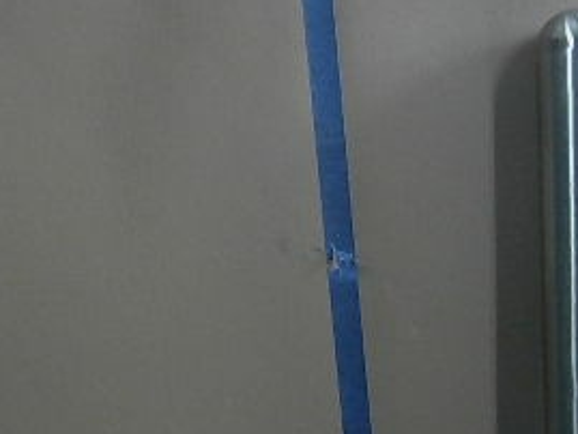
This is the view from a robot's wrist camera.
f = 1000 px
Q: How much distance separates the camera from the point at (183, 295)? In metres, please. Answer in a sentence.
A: Judging by eye, the point at (183, 295) is 0.339 m from the camera.
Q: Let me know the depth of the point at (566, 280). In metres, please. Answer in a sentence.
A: From the viewpoint of this photo, the point at (566, 280) is 0.322 m away.
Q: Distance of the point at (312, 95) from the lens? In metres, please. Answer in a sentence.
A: From where the picture was taken, the point at (312, 95) is about 0.327 m away.
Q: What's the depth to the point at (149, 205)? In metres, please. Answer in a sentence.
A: The camera depth at the point at (149, 205) is 0.334 m.
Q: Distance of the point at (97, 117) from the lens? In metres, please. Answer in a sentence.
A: Relative to the camera, the point at (97, 117) sits at a depth of 0.329 m.
